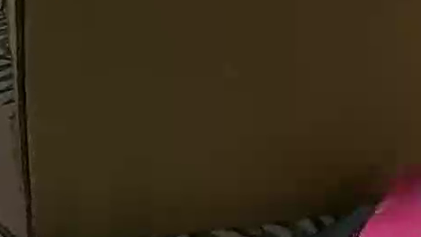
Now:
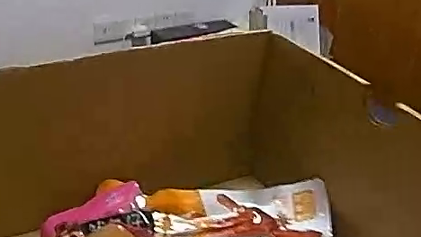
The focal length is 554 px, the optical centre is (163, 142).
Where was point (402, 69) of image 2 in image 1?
out of view
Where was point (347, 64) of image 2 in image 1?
hidden
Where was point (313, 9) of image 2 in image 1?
out of view
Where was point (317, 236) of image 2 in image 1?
out of view
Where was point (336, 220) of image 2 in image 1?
out of view
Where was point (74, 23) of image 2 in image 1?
out of view
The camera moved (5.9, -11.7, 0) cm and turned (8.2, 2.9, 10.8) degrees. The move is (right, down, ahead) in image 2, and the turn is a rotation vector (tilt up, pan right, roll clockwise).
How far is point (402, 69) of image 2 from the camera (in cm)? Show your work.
Same point in image 1: out of view, so can't triangulate
Depth ~ 166.2 cm
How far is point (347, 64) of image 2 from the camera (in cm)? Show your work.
Same point in image 1: hidden, so can't triangulate
Depth ~ 191.9 cm
